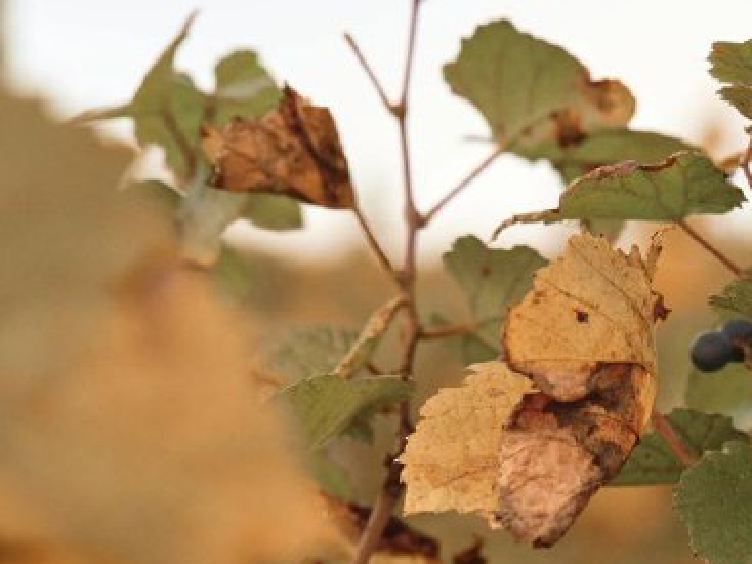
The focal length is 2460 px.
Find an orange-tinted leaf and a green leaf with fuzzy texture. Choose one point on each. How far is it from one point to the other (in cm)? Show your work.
Orange-tinted leaf: at (283, 154), depth ≈ 72.5 cm
Green leaf with fuzzy texture: at (644, 193), depth ≈ 67.0 cm
Offset across the image ≈ 10.6 cm
Depth offset = 72.5 − 67.0 = 5.5 cm
Distance = √(offset across the image² + depth offset²) = √(10.6² + 5.5²) = 11.9 cm
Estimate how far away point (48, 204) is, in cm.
51.0
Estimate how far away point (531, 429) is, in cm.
62.0
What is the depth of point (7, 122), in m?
0.514
